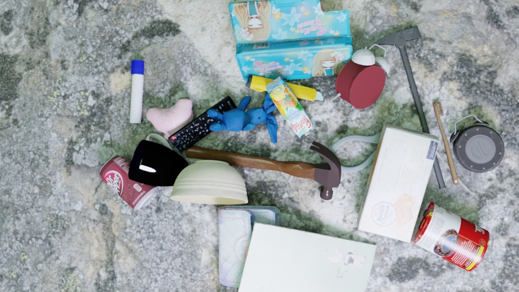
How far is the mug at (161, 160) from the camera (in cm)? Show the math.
Edge pixels: (137, 144), (188, 165)
Real size parallel to the image plane ≈ 11.2 cm
Apparent size = √((188 − 137)² + (165 − 144)²) = 55 px
Focal length ≈ 510 px
Depth = focal length × real size / apparent size = 510 × 11.2 / 55 = 103.9 cm
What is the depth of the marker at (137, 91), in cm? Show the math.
Edge pixels: (137, 59), (136, 123)
Real size parallel to the image plane ≈ 13.6 cm
Apparent size = √((137 − 136)² + (123 − 59)²) = 64 px
Depth = focal length × real size / apparent size = 510 × 13.6 / 64 = 108.4 cm
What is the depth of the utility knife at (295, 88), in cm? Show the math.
Edge pixels: (247, 81), (323, 98)
Real size parallel to the image plane ≈ 15.8 cm
Apparent size = √((323 − 247)² + (98 − 81)²) = 78 px
Depth = focal length × real size / apparent size = 510 × 15.8 / 78 = 103.3 cm
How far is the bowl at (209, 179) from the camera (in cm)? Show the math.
Edge pixels: (172, 188), (247, 192)
Real size parallel to the image plane ≈ 14.7 cm
Apparent size = √((247 − 172)² + (192 − 188)²) = 75 px
Depth = focal length × real size / apparent size = 510 × 14.7 / 75 = 100.0 cm
